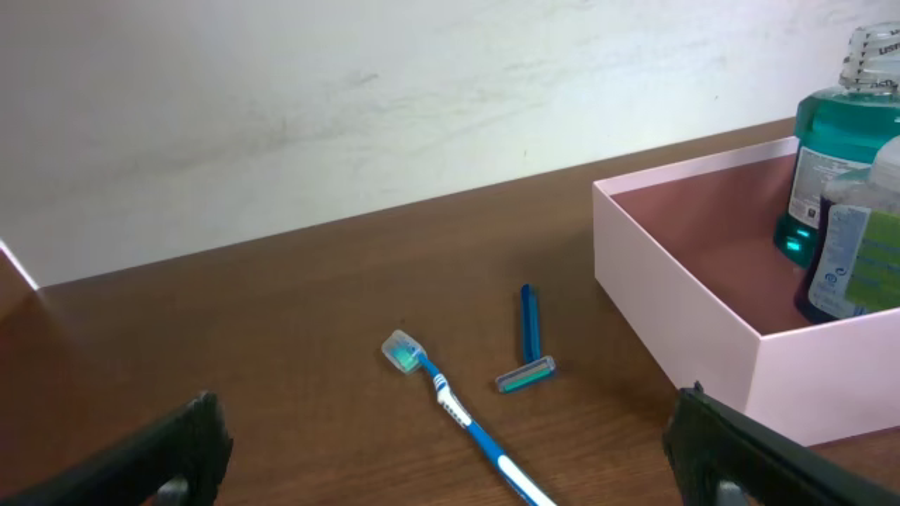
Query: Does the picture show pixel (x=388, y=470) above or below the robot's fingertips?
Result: below
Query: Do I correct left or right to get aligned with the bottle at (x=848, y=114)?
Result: right
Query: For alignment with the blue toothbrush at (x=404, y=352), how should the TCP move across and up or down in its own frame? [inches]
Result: left 1.4 in, then down 6.0 in
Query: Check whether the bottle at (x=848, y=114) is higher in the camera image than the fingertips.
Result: yes
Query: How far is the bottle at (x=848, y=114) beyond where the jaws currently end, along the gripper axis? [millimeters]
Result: ~232 mm
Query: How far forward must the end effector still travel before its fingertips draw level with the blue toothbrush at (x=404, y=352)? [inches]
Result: ~8.4 in
